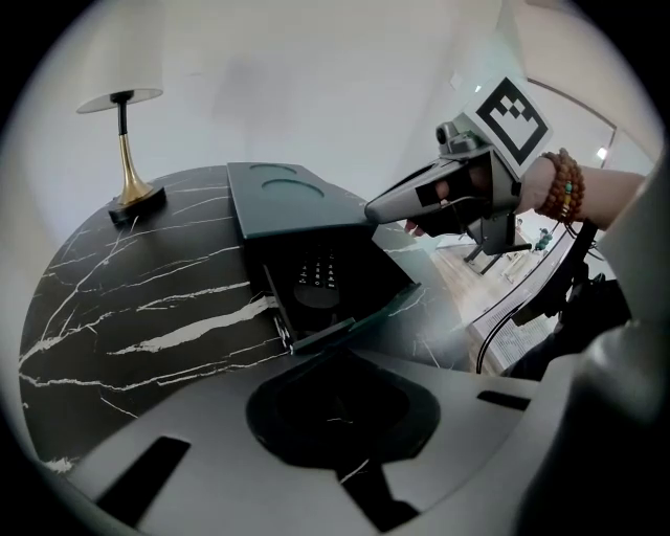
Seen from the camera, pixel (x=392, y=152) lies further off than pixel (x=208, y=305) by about fifty-one centimetres.
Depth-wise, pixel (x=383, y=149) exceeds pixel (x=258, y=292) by forty-six centimetres.
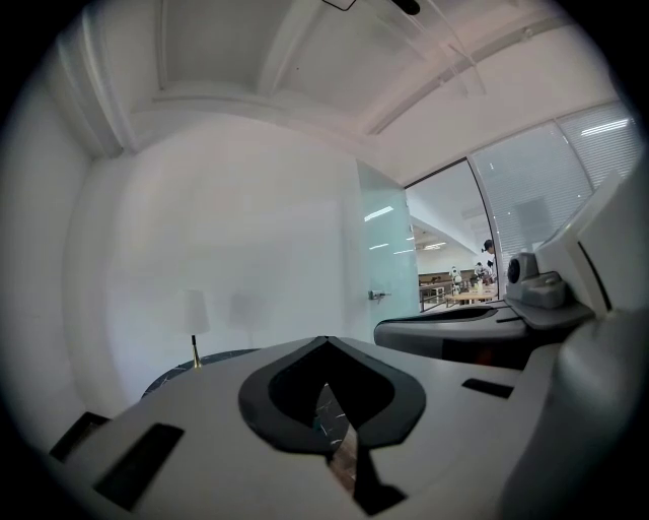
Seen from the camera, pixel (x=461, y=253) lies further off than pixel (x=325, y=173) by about two hundred twenty-four centimetres.
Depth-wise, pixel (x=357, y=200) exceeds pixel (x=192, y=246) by sixty-nine centimetres.
